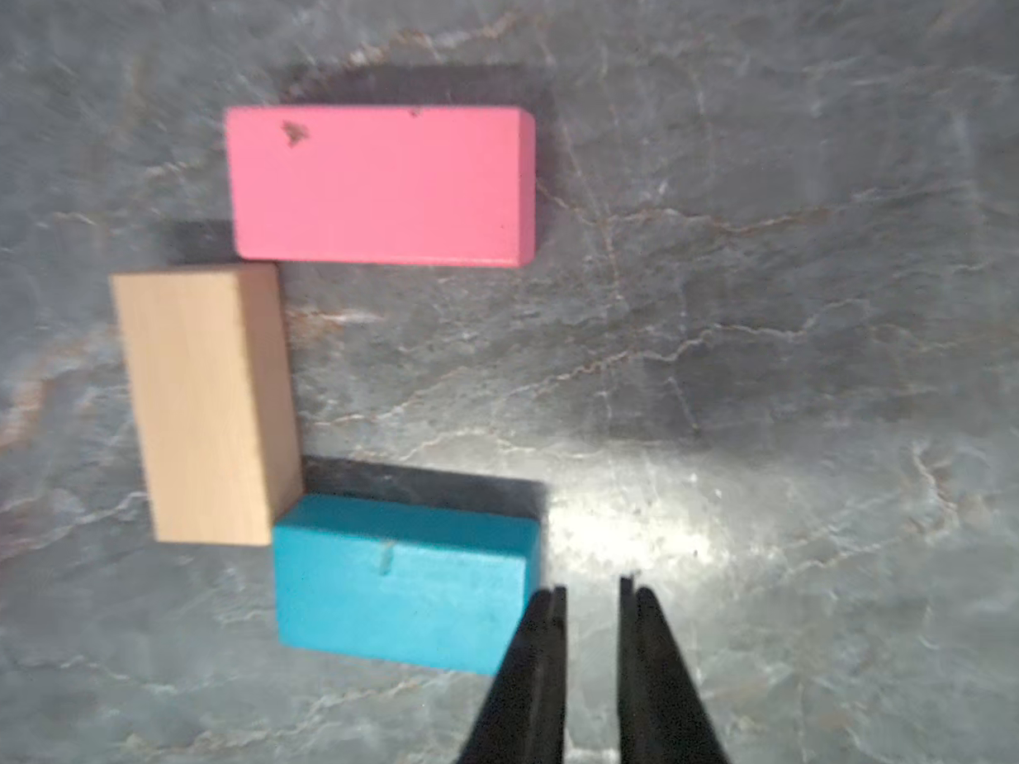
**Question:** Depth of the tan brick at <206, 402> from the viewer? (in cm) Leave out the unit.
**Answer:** 12.3

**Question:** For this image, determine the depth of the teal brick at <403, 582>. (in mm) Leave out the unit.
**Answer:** 125

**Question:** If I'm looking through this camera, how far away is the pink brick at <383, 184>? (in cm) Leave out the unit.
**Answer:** 11.0

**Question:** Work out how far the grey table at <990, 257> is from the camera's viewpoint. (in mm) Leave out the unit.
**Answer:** 115

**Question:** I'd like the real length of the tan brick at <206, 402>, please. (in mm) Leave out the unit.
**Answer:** 59

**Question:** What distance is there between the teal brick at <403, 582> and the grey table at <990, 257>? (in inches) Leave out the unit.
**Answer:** 5.6

